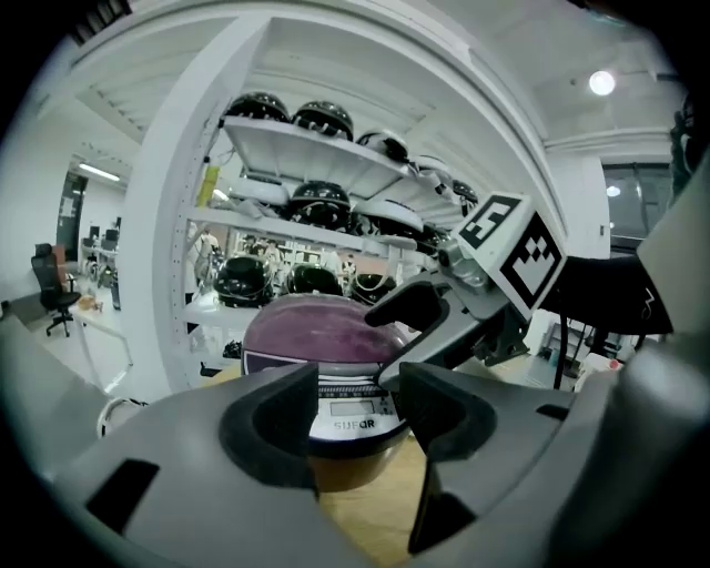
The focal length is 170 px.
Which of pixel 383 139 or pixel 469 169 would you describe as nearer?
pixel 383 139

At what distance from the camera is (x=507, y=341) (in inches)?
4.20

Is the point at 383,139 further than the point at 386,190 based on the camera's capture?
No

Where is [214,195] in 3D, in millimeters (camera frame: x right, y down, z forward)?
(-604, -366, 538)

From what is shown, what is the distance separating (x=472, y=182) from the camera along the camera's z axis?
2092mm

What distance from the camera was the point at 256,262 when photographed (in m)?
0.86

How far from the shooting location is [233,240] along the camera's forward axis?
1.03 metres

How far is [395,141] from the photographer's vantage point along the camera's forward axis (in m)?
0.63

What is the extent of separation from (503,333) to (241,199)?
81.1cm

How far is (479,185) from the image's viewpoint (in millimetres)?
2097

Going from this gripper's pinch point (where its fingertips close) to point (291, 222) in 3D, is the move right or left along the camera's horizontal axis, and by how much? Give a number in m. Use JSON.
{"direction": "left", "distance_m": 0.269}

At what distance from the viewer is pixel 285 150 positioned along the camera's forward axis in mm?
698

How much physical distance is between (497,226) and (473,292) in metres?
0.05

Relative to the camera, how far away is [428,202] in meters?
1.07

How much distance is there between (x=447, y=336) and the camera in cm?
11.1

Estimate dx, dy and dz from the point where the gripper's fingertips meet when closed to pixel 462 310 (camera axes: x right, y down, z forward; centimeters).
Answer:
(7.5, -3.1, 1.0)

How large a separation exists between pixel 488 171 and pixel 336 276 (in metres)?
2.52

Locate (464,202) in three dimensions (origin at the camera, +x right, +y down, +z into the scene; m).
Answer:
(0.662, -0.493, 0.880)

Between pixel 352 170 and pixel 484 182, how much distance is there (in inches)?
95.28

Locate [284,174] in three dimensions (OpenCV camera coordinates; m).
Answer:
(-0.521, -0.773, 1.032)

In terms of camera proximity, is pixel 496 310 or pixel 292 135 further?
pixel 292 135

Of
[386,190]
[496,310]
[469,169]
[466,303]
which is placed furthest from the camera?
[469,169]

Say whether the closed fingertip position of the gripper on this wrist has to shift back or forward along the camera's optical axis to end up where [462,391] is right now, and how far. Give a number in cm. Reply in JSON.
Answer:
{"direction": "back", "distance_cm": 5.7}

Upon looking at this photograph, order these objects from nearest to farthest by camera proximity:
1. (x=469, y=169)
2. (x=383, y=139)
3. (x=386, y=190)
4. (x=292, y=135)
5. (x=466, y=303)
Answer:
(x=466, y=303) < (x=292, y=135) < (x=383, y=139) < (x=386, y=190) < (x=469, y=169)

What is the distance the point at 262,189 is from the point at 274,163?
47.3cm

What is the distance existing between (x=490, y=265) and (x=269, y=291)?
1.00m

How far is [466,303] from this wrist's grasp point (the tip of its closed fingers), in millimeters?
86
